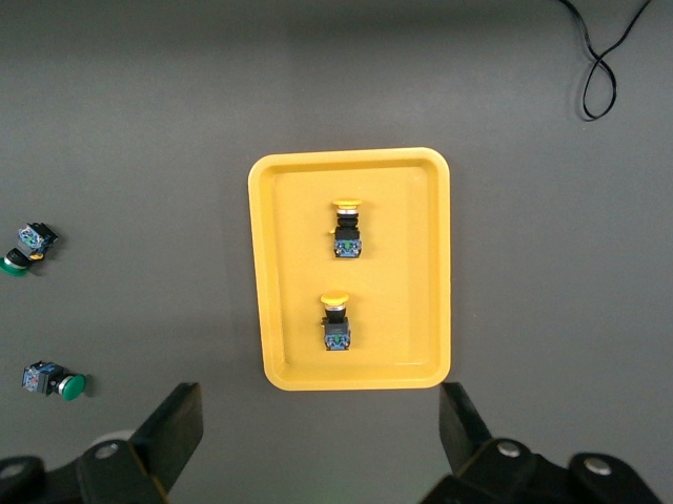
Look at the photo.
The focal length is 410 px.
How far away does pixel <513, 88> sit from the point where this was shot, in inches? 20.9 in from the camera.
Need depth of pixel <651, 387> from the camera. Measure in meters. Close to 0.587 m.
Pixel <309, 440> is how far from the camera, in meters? Maybe 0.634 m.
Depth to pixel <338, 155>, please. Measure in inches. Roughly 21.2 in.
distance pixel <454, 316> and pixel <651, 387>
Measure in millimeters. approx 306 mm
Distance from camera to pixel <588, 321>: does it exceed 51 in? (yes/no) No
